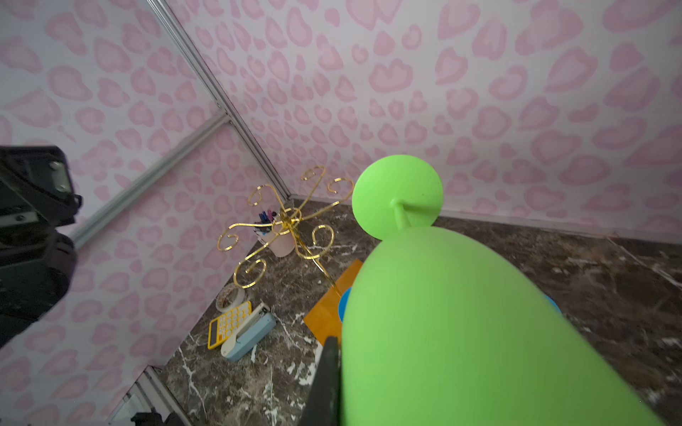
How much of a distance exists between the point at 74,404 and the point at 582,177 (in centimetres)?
132.0

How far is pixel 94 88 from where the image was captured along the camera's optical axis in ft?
1.949

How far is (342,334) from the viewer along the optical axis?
85 millimetres

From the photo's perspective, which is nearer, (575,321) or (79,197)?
(79,197)

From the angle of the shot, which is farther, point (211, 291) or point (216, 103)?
point (211, 291)

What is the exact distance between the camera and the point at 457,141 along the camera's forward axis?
55.3 cm

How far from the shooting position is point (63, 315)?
59.9cm

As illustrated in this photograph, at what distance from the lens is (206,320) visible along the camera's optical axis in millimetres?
784

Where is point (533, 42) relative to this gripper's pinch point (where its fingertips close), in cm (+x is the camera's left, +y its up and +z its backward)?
(-31.1, 30.6, -28.5)

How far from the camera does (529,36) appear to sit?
1.238 feet

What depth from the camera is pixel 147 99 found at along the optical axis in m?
0.677

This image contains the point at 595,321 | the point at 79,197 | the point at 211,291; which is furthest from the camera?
the point at 211,291

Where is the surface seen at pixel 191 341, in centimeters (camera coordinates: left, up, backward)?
(46.1, -37.3, -74.9)

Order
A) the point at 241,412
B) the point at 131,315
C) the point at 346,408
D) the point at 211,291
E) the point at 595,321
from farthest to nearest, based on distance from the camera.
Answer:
the point at 211,291, the point at 131,315, the point at 241,412, the point at 595,321, the point at 346,408

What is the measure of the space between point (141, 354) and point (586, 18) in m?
1.239

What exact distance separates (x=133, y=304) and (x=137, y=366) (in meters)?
0.193

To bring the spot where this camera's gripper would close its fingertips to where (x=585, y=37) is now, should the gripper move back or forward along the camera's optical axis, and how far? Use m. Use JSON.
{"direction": "forward", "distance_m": 0.255}

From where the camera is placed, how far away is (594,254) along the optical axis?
0.488 meters

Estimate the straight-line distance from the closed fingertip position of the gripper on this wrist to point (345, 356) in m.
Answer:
0.024

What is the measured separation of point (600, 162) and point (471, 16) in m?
0.350

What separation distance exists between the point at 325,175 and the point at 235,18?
0.480m

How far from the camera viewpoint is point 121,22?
615mm

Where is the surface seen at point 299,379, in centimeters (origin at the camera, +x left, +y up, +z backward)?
(8.9, -35.8, -55.3)

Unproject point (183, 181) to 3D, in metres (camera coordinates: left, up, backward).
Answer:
(0.506, 0.098, -0.778)

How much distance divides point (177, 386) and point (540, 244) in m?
0.993

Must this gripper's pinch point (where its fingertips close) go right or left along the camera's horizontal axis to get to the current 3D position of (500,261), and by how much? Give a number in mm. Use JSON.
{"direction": "right", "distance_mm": 56}

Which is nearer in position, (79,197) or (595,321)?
(79,197)
